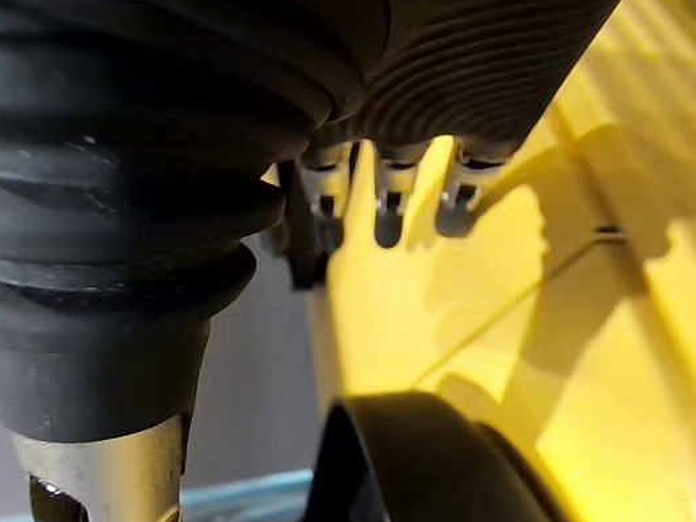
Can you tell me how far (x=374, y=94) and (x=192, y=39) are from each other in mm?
52

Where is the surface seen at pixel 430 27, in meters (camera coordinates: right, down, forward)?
(0.014, -0.040, 0.074)

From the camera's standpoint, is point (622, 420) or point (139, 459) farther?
point (622, 420)

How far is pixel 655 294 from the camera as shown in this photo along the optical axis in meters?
0.120

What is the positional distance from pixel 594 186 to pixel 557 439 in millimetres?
91

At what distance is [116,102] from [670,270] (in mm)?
140

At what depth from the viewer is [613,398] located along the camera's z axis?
127 mm

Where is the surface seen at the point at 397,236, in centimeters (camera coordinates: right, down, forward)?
(2.3, -1.1, 18.7)

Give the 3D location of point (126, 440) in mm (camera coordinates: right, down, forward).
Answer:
(-36, 29, 63)

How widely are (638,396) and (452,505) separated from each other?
0.211ft

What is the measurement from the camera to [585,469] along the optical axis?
13.2cm

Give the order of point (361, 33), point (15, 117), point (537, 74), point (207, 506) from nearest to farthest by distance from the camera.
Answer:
point (15, 117) < point (361, 33) < point (537, 74) < point (207, 506)

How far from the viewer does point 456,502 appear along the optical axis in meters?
0.116

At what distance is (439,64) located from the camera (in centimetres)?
8.5

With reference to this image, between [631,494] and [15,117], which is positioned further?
[631,494]

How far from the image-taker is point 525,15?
0.074m

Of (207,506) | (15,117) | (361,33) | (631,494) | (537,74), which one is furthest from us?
(207,506)

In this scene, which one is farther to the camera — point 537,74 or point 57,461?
point 537,74

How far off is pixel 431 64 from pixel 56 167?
69mm

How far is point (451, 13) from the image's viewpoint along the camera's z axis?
0.072m

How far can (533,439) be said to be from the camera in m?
0.153

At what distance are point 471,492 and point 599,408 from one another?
0.051m

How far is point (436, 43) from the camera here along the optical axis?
0.079m
